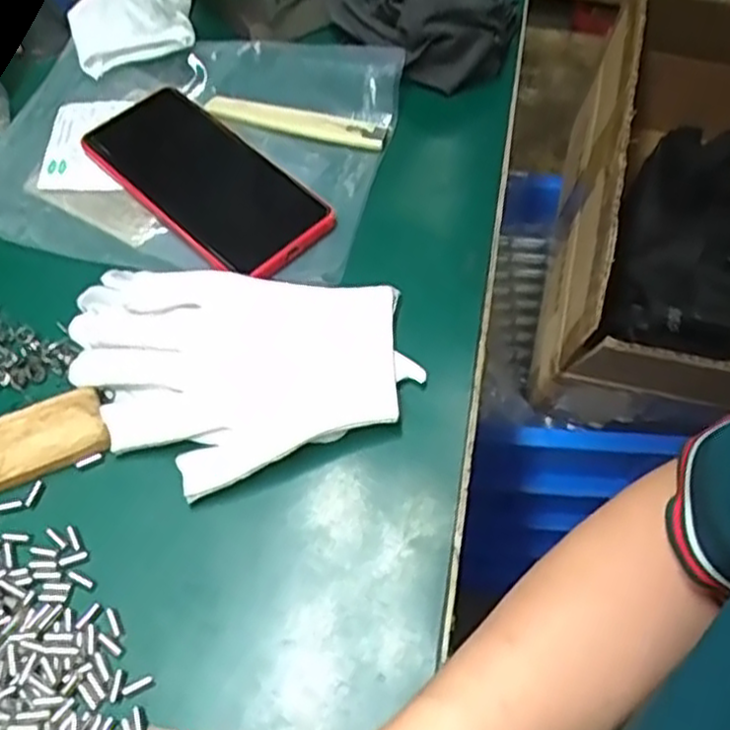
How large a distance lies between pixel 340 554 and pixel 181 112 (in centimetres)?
31.1

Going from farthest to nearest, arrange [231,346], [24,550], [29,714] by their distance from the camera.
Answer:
[231,346] → [24,550] → [29,714]

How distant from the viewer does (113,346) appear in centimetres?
40.0

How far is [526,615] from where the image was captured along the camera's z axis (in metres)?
0.294

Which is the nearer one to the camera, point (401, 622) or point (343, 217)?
point (401, 622)

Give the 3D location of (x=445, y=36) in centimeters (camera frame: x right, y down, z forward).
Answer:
(5.1, -21.0, 47.4)

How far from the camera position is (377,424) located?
14.60 inches

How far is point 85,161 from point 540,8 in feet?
4.692

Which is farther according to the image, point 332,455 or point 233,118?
point 233,118

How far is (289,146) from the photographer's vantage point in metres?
0.474

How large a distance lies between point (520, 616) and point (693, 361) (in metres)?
0.260

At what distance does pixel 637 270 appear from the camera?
65.6 cm

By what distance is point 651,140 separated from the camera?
783 millimetres

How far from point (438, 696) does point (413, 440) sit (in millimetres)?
132

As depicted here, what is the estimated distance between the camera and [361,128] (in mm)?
482

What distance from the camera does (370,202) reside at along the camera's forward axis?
0.463 meters

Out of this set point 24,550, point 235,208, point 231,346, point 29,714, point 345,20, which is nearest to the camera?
point 29,714

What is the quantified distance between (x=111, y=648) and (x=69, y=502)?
0.247 ft

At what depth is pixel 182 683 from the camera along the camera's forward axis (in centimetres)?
32.2

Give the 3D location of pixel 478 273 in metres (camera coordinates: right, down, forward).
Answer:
(0.066, -0.053, 0.434)

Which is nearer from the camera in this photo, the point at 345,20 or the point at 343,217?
the point at 343,217

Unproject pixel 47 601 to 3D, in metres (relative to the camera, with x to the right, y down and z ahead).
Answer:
(-0.144, 0.107, 0.338)

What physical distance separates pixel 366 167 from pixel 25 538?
11.50 inches
